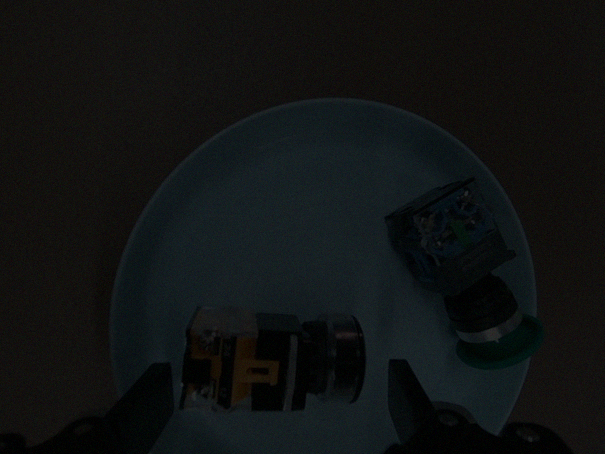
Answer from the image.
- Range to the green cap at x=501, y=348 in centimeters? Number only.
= 16.0
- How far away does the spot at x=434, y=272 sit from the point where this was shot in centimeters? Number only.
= 15.3
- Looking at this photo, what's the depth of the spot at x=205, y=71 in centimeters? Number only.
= 15.7
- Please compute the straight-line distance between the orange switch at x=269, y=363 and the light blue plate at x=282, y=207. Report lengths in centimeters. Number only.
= 6.6
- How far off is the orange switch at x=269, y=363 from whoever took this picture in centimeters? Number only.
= 12.9
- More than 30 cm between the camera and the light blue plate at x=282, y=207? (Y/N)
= N.
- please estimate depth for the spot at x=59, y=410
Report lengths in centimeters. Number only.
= 14.8
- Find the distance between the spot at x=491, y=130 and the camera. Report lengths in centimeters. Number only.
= 18.6
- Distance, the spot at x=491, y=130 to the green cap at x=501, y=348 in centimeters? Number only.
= 10.7
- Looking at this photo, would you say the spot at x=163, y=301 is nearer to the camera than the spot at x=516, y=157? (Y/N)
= Y.
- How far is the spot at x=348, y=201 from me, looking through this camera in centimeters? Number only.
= 16.8
